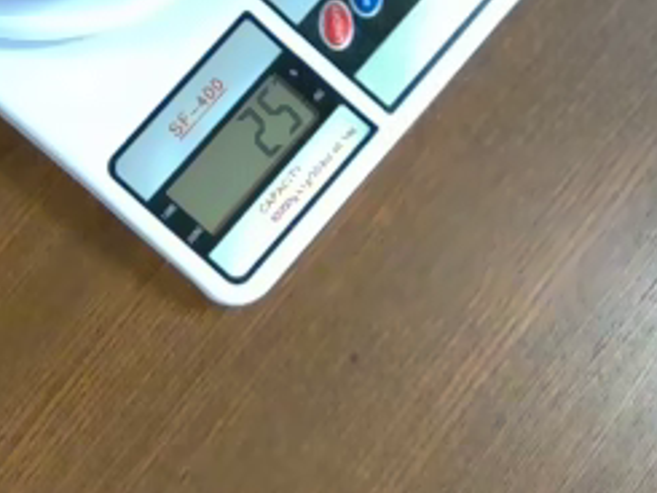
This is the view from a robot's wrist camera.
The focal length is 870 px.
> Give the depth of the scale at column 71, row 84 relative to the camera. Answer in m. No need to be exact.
Around 0.26 meters.
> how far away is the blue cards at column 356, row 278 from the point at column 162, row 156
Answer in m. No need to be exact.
Not in the image.
